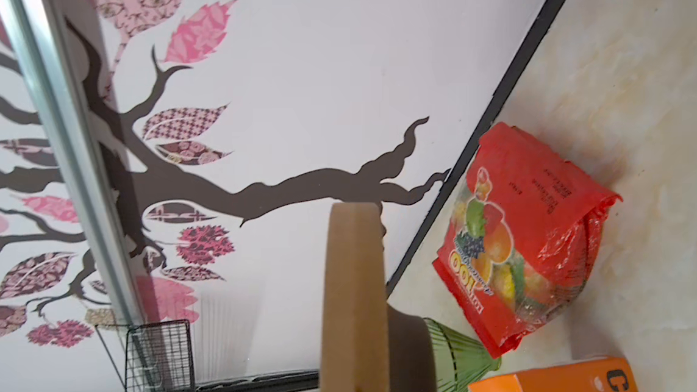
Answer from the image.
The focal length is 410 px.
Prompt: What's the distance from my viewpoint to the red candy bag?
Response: roughly 32.9 centimetres

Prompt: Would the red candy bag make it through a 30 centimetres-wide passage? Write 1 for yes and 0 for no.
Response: 1

